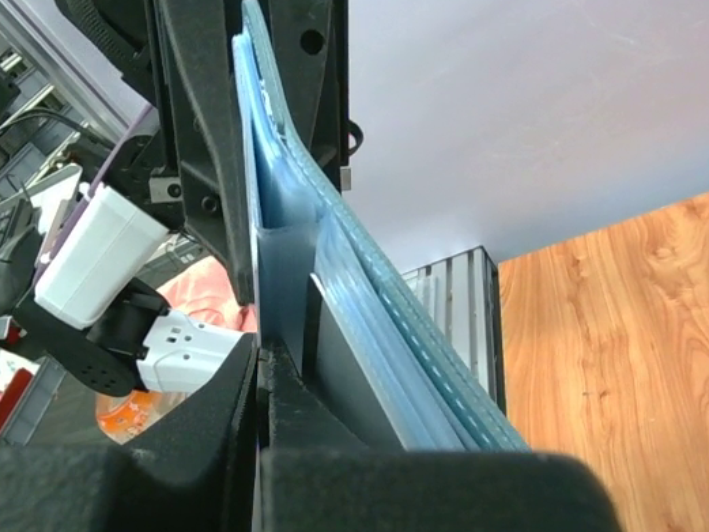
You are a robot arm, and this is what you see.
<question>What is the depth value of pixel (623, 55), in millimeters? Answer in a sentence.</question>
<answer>The distance between the lens and pixel (623, 55) is 592 millimeters.</answer>
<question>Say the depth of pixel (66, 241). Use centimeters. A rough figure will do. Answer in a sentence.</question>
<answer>Seen from the camera, pixel (66, 241) lies at a depth of 41 centimeters.</answer>
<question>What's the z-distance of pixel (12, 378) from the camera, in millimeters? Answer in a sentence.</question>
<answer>The camera is separated from pixel (12, 378) by 3222 millimeters.</answer>
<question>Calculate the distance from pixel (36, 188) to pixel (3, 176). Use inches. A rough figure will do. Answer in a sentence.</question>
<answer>Pixel (36, 188) and pixel (3, 176) are 154 inches apart.</answer>
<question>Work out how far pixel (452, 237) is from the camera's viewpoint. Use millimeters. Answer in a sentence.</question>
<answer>The distance from the camera to pixel (452, 237) is 768 millimeters.</answer>
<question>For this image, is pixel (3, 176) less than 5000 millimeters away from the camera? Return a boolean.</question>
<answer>True</answer>
